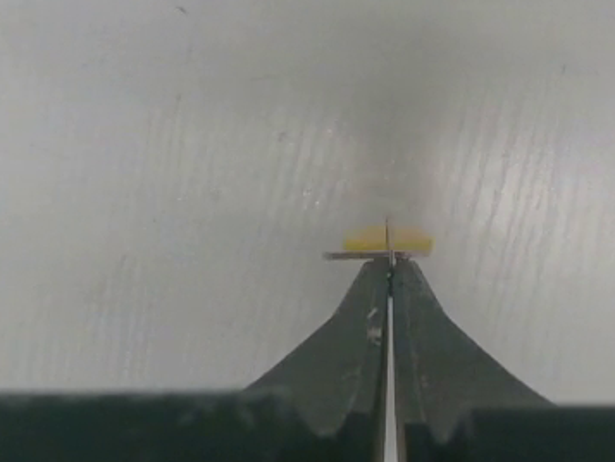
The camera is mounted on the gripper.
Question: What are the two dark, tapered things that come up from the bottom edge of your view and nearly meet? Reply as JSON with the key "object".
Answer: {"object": "gripper fingers"}

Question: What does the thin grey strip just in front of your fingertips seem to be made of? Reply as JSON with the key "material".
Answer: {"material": "metal"}

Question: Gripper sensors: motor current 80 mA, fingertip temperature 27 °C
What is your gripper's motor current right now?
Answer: 80 mA

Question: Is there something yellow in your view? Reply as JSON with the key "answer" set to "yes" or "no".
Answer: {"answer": "yes"}

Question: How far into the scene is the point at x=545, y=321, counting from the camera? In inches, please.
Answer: 8.1

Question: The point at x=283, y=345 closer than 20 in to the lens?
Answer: Yes

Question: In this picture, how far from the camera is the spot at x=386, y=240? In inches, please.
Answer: 8.2

